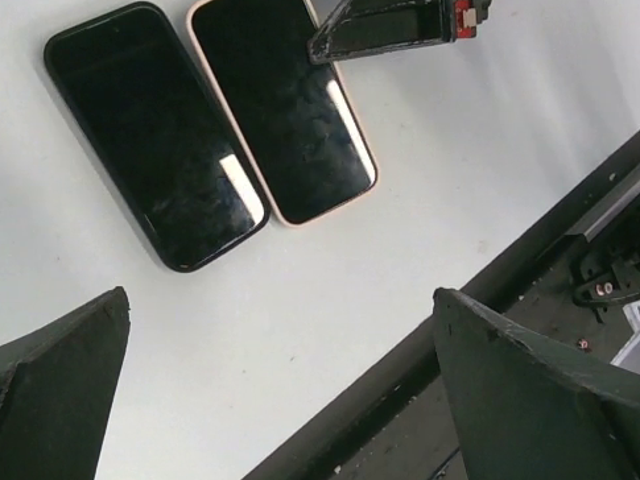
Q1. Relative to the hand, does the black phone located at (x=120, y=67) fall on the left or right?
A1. Left

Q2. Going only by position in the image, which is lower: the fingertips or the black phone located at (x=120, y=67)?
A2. The fingertips

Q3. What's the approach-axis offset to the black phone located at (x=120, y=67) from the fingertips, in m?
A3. 0.180 m

